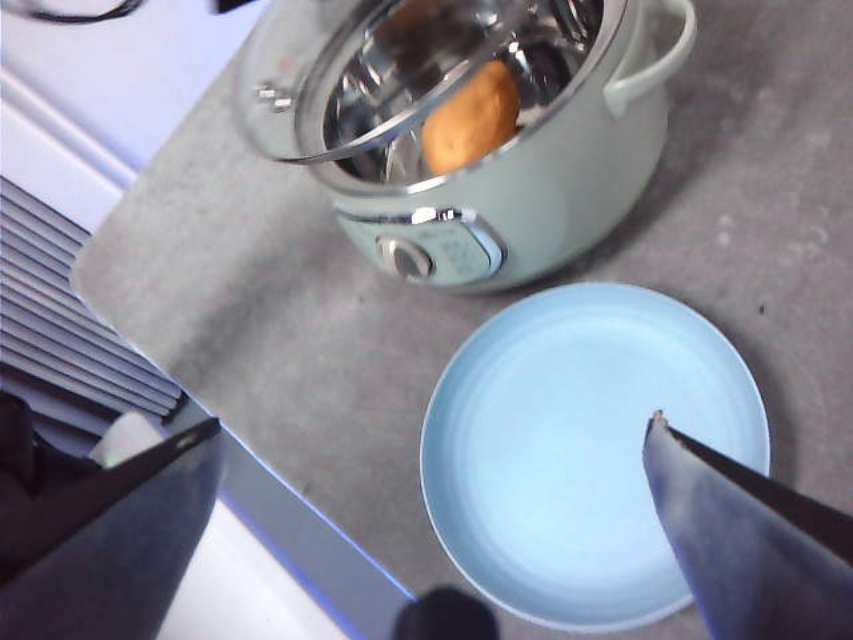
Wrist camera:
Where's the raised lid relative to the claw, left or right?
left

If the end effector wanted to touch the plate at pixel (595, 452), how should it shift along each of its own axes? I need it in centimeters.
right by 9.5, then down by 13.3, then forward by 19.1

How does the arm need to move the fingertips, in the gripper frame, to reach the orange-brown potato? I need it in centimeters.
right by 2.2, then up by 5.1, then forward by 30.5

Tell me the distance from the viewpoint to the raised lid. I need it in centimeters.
44.2

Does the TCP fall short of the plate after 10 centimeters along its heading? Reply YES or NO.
YES.

